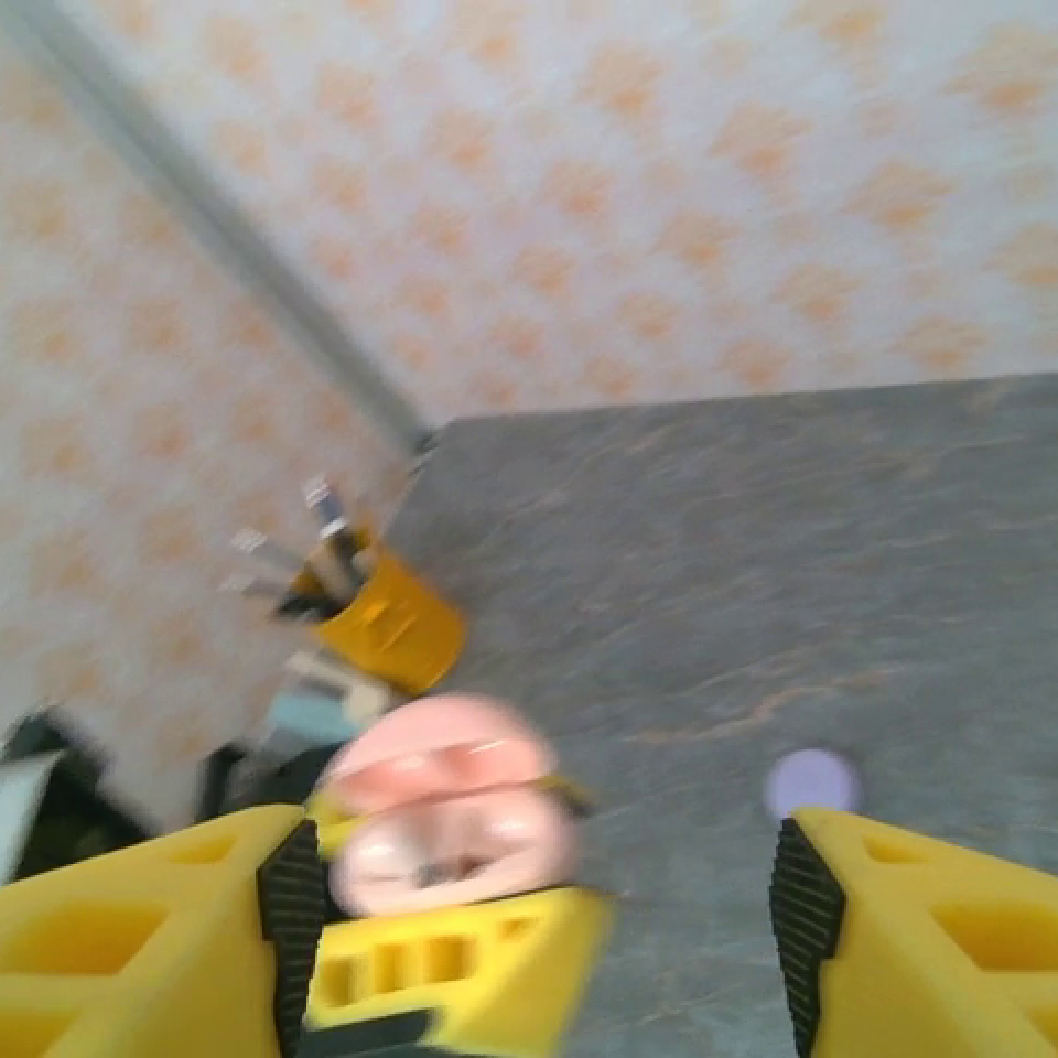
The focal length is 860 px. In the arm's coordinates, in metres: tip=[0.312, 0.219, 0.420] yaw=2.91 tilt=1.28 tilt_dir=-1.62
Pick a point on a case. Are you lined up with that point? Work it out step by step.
Case: at (448, 805)
Spot straight below the gripper: below the picture
Gap right in the picture ≈ -0.060 m
Gap up in the picture ≈ 0.045 m
Picture right, in the arm's axes = (cos(yaw), sin(yaw)) = (cos(2.91), sin(2.91)) = (-0.973, 0.230)
Picture up, in the arm's axes = (-sin(yaw), cos(yaw)) = (-0.230, -0.973)
Move = gap right × picture right + gap up × picture up = -0.060 × (-0.973, 0.230) + 0.045 × (-0.230, -0.973) = (0.048, -0.058) m
New position = tip + move = (0.312, 0.219) + (0.048, -0.058) = (0.360, 0.161) m
Distance to move = √(0.048² + (-0.058)²) = 0.075 m
Lined up (within 0.02 m)? 0.075 ≥ 0.02, so no
